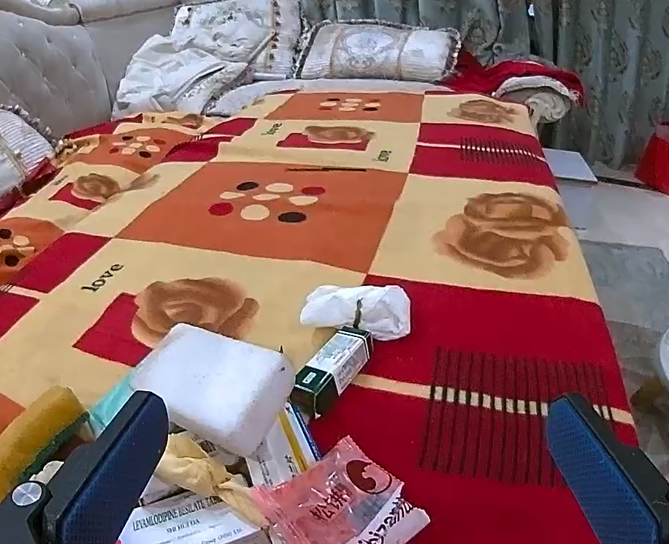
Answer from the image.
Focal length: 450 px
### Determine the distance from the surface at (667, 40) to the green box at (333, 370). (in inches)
90.5in.

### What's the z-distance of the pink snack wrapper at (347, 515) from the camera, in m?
0.195m.

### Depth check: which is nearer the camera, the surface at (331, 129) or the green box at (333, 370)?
The green box at (333, 370).

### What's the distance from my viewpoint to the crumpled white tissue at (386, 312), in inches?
13.8in.

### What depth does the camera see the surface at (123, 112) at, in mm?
1468mm.

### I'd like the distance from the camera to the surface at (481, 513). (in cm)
22.7cm.

